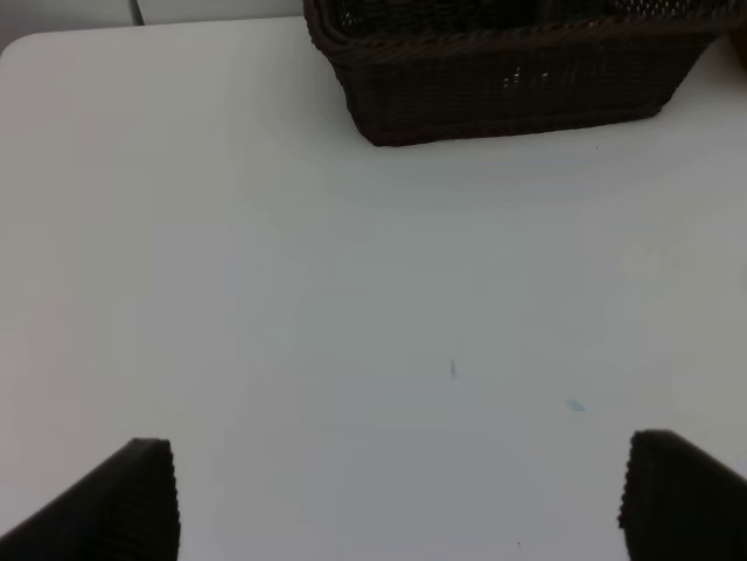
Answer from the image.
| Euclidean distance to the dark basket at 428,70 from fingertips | 15.2 inches |
